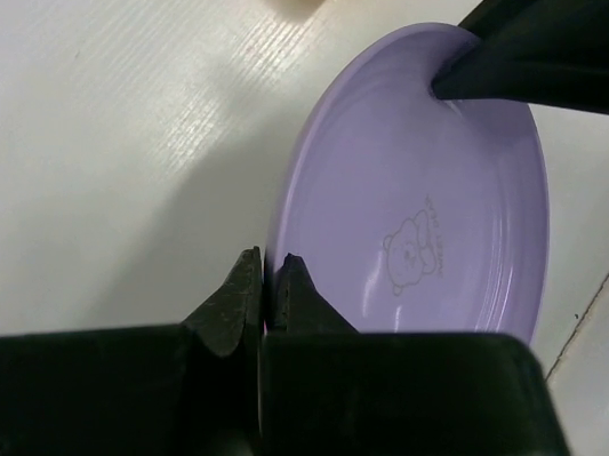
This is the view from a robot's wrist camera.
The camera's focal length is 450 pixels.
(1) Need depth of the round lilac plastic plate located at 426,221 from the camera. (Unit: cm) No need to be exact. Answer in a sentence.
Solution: The round lilac plastic plate located at 426,221 has a depth from the camera of 22 cm.
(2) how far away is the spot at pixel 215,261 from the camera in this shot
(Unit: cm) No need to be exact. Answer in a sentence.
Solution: The range from the camera to the spot at pixel 215,261 is 34 cm.
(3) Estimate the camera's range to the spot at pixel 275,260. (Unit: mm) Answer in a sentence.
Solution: The camera sees the spot at pixel 275,260 at a depth of 133 mm.
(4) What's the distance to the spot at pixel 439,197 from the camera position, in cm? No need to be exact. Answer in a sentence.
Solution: The distance between the lens and the spot at pixel 439,197 is 22 cm.
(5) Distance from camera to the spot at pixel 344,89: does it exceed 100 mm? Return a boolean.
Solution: true
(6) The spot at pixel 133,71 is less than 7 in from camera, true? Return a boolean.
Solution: false
